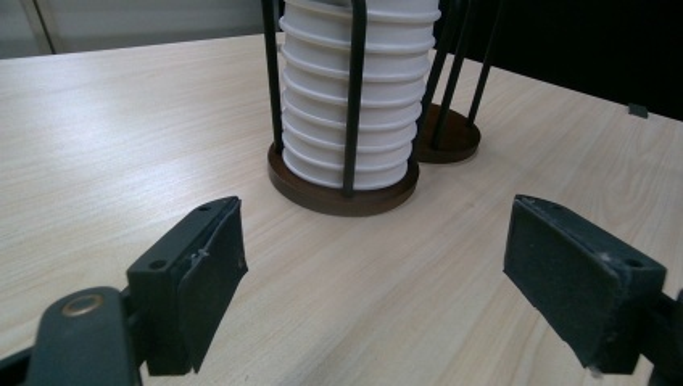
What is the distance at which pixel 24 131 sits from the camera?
252 millimetres

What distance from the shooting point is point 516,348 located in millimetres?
155

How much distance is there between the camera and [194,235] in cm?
7.7

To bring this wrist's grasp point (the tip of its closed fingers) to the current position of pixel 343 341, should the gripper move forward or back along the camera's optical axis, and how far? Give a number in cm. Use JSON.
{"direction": "forward", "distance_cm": 3.5}

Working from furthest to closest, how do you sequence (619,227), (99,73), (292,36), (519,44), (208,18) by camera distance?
(208,18) > (519,44) > (99,73) > (619,227) > (292,36)

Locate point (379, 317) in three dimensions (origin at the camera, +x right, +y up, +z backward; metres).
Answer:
(0.017, -0.057, -0.160)

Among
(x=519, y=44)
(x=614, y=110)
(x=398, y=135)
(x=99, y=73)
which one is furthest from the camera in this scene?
(x=519, y=44)

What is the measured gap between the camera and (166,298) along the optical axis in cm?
6.5

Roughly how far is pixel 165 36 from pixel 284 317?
5.042 feet

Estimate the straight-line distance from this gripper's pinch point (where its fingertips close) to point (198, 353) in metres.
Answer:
0.062

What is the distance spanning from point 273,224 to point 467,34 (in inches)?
6.84

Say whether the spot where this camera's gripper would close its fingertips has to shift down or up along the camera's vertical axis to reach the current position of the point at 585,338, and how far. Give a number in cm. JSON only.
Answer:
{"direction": "down", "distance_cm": 1.8}

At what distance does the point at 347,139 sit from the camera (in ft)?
0.615

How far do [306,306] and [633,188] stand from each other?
28.8cm

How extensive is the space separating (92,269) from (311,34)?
153 mm

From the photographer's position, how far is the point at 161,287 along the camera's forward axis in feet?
0.212

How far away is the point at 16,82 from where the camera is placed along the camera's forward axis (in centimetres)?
31.4

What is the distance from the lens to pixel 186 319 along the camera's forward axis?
0.226 ft

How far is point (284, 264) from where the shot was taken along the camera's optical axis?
17.9 cm

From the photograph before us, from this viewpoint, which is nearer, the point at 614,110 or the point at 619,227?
the point at 619,227

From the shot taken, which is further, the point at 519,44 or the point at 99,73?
the point at 519,44

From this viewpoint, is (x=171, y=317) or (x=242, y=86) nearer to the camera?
(x=171, y=317)

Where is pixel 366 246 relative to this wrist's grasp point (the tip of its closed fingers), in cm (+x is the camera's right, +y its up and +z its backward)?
(0.4, -2.3, -8.2)

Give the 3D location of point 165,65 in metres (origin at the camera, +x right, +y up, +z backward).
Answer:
(-0.203, 0.147, -0.398)

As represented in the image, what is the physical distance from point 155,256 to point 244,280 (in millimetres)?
103

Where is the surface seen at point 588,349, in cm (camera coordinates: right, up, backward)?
(4.3, -2.7, -6.0)

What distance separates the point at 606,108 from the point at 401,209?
385 mm
